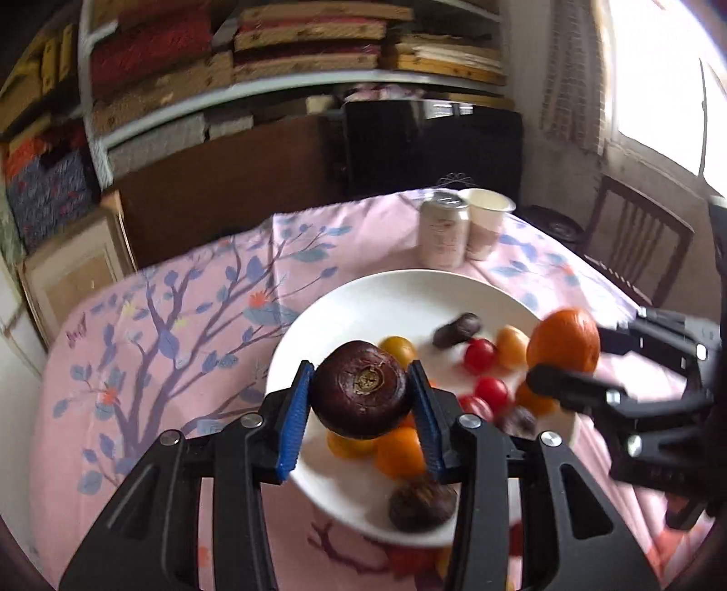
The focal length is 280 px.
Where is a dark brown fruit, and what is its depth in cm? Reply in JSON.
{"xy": [357, 394], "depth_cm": 10.4}
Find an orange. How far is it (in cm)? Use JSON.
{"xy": [566, 341], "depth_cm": 10.9}
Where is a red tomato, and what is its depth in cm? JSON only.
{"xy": [480, 356], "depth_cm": 21.6}
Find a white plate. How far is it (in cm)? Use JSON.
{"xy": [410, 304], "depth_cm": 28.9}
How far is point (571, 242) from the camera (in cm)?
97.5
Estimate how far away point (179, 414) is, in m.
0.205
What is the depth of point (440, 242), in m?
0.322
